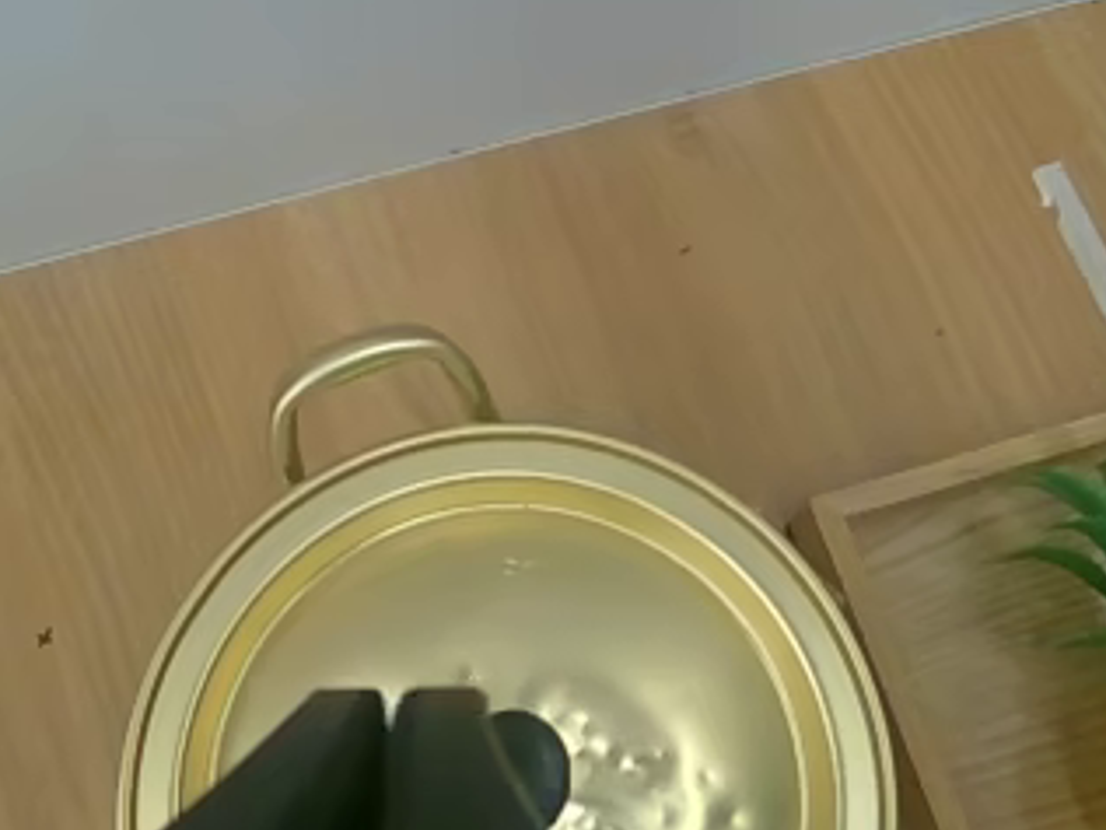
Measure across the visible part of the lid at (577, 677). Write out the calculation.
Actual size ≈ 16.1 cm
Opposite edges: (212, 571), (891, 768)
Size in the image = sqrt((891 - 212)^2 + (768 - 571)^2) = 707 px
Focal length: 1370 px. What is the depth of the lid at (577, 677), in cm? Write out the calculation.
Distance from the camera = focal length * actual size / size in the image = 1370 * 16.1 / 707 = 31.2 cm
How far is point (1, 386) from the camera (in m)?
0.409
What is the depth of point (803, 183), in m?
0.449
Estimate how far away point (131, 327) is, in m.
0.418
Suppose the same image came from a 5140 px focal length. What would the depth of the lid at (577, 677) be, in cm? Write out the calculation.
Distance from the camera = focal length * actual size / size in the image = 5140 * 16.1 / 707 = 117.0 cm
